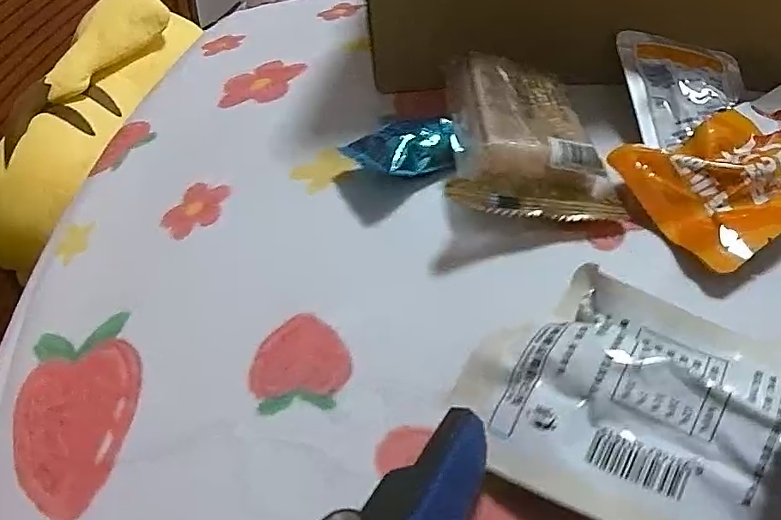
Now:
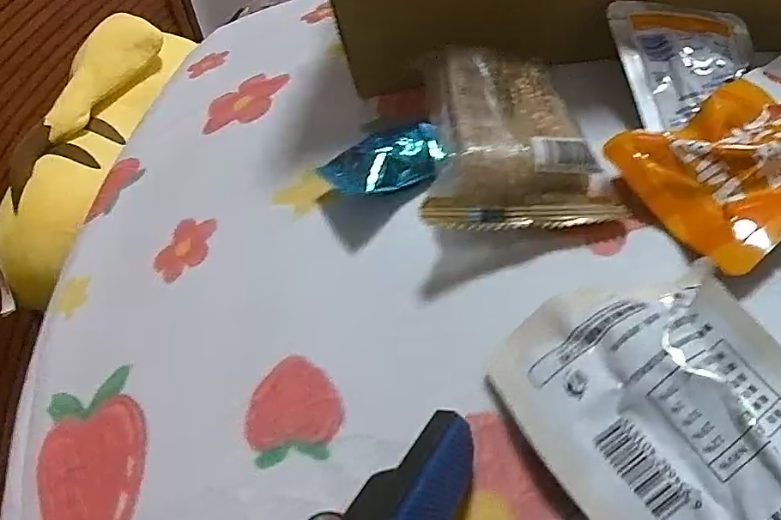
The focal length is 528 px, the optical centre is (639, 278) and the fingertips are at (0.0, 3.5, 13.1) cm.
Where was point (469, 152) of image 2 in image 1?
[492, 143]
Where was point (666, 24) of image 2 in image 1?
[668, 56]
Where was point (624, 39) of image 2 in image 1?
[630, 64]
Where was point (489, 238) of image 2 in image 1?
[501, 225]
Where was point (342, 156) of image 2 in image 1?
[363, 139]
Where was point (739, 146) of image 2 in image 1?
[729, 165]
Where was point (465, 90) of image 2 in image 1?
[489, 91]
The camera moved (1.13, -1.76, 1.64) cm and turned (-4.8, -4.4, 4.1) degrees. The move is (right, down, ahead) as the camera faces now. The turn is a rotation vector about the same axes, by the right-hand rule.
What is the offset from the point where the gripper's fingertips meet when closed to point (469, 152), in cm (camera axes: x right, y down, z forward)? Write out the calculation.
Match in image 1: (492, 143)
Lens distortion: small
Without the rotation = (492, 143) rotated by (4.8, 4.4, -4.1) degrees = (521, 107)
Disparity in x = 521 − 469 = 52 px
Pixels from centre = 521 − 639 = -118 px
Depth = (focal length × move right − pixels from centre × move ahead) / disparity = (528 × 1.13 − (-118) × 1.64) / 52 = (596.64 − (-193.52)) / 52 = 790.16 / 52 = 15.2 cm
Right of the camera ≈ -5.2 cm
Down from the camera ≈ -3.9 cm
From the fingertips = (right, down, depth) − fingertips = (-5.2, -3.9, 15.2) − (0.0, 3.5, 13.1) = (-5.2, -7.4, 2.1) cm
Is that point where the fingertips would close? no
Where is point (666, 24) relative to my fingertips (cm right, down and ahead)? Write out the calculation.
Match in image 1: (668, 56)
Lens distortion: too large to triangulate
Depth ≈ 20.9 cm
Right of the camera ≈ 1.2 cm
Down from the camera ≈ -11.0 cm
From the fingertips = (right, down, depth) − fingertips = (1.2, -11.0, 20.9) − (0.0, 3.5, 13.1) = (1.2, -14.5, 7.8) cm
Is that point where the fingertips would close? no
